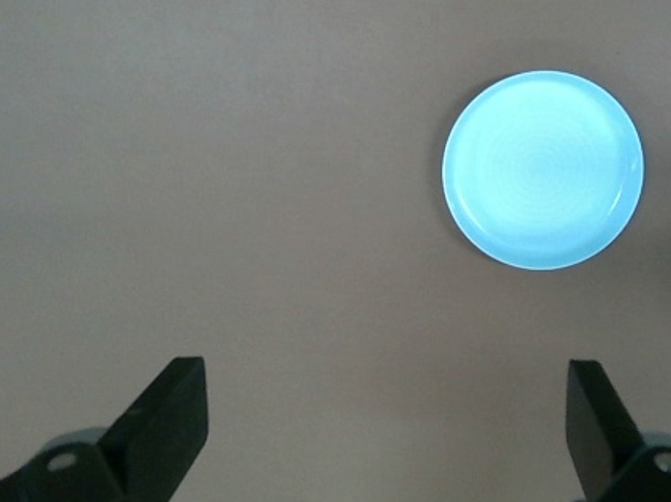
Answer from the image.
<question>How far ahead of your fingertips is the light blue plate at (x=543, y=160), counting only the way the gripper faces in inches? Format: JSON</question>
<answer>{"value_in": 16.5}</answer>
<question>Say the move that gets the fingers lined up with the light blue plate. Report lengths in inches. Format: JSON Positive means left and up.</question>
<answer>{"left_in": -4.8, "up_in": 1.1}</answer>
